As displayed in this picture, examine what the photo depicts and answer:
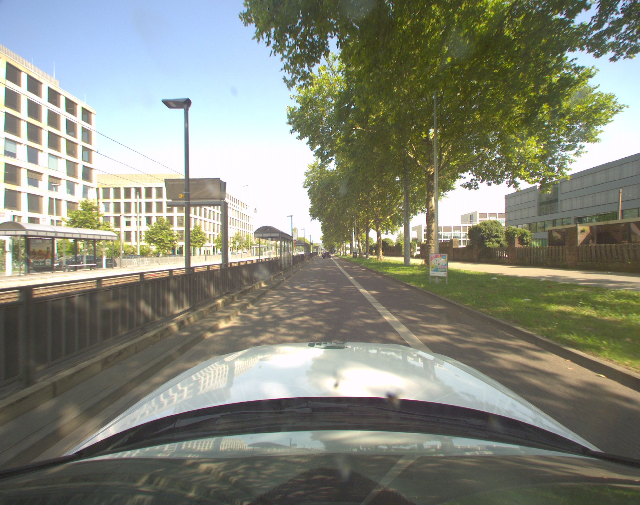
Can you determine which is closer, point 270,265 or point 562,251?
point 270,265

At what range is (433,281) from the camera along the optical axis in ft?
32.3

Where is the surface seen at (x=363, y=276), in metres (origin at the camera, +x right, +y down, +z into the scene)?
(2.30, 1.46, 14.13)

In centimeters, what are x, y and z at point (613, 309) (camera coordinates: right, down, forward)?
(624, 125, 518)

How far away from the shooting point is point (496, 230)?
2244 cm

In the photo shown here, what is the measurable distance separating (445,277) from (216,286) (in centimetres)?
1000

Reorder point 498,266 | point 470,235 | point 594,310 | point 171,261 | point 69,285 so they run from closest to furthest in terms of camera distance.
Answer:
point 594,310
point 69,285
point 498,266
point 470,235
point 171,261

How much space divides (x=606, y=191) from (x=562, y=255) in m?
44.9

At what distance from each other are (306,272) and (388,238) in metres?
47.5

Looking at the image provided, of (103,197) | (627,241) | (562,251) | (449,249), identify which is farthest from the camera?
(103,197)

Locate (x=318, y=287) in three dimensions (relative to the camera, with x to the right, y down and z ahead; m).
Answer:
(-0.25, 1.55, 10.29)

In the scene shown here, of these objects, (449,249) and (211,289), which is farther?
(449,249)

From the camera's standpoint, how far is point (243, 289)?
8.25m

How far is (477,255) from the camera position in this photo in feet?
79.0

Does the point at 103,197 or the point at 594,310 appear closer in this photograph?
the point at 594,310

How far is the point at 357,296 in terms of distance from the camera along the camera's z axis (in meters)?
8.05

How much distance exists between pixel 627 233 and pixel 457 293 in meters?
14.1

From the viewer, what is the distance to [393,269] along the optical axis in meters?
17.2

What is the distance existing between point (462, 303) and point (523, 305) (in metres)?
1.36

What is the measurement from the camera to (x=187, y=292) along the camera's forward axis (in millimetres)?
4984

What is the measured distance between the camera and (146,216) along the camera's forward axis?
61615 millimetres

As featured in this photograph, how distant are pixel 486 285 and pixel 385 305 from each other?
4.79m

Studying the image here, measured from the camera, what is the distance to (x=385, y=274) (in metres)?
13.5
